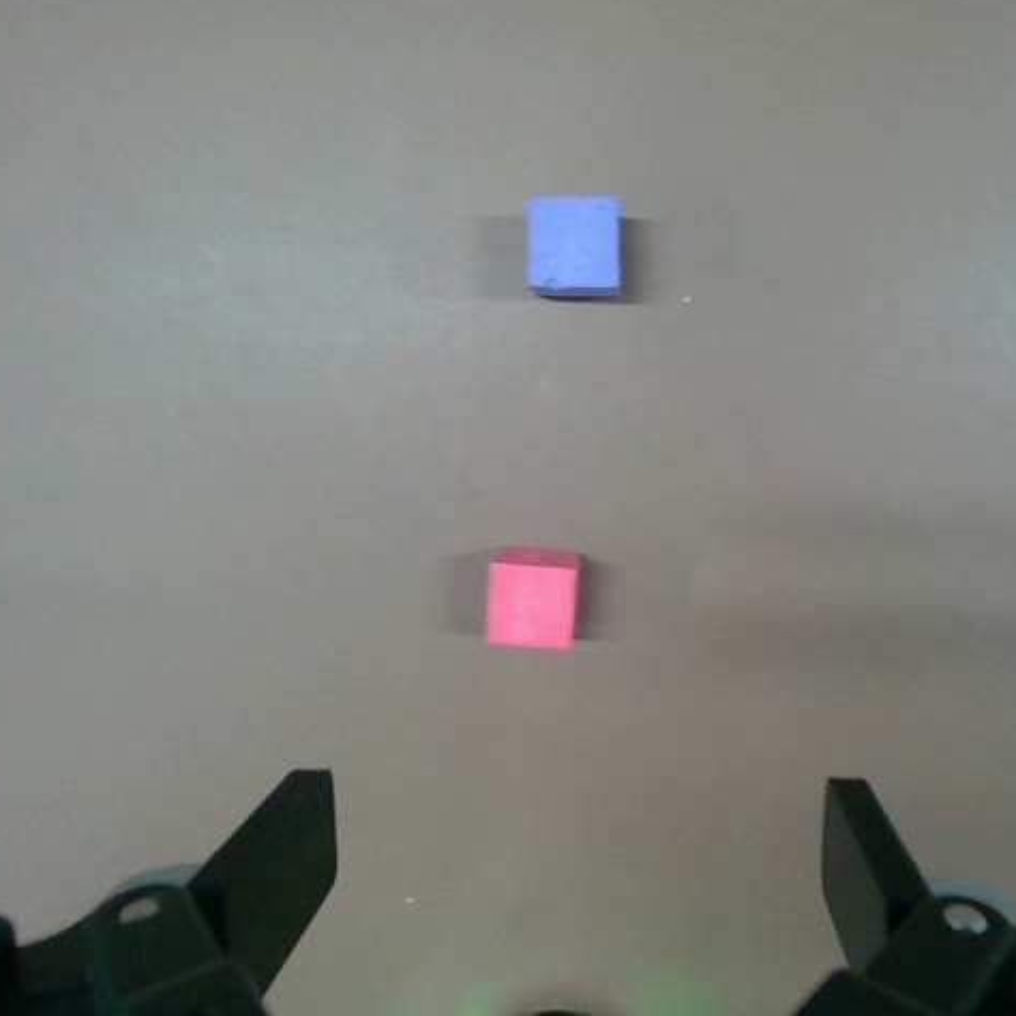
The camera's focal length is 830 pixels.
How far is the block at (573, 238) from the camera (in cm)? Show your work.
Real size ≈ 6.5 cm
Opposite edges: (573, 196), (573, 296)
Size in pixels = 296 − 196 = 100 px
Distance = focal length × real size ÷ size in pixels = 830 × 6.5 ÷ 100 = 54.0 cm
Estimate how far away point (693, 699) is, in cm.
66.0
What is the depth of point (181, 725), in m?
0.658
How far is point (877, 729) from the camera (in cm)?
66.6
